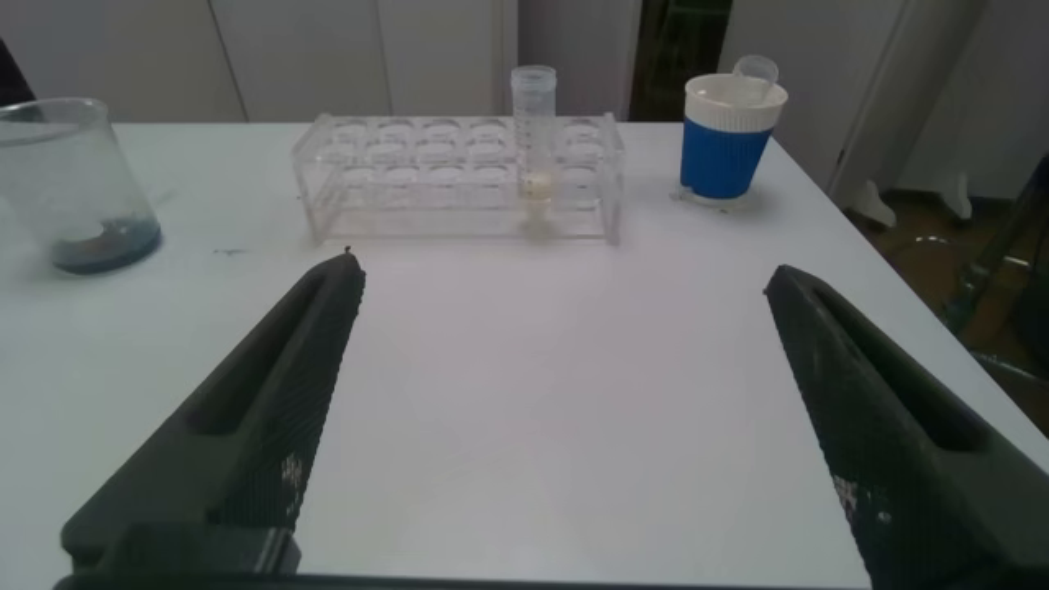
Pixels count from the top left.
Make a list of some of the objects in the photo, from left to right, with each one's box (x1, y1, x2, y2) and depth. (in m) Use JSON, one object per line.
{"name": "clear plastic beaker", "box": [0, 98, 161, 274], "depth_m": 0.339}
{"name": "clear test tube rack", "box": [292, 115, 624, 244], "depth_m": 0.396}
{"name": "clear plastic tube", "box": [511, 66, 557, 203], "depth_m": 0.359}
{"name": "blue paper cup", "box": [680, 74, 787, 203], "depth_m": 0.403}

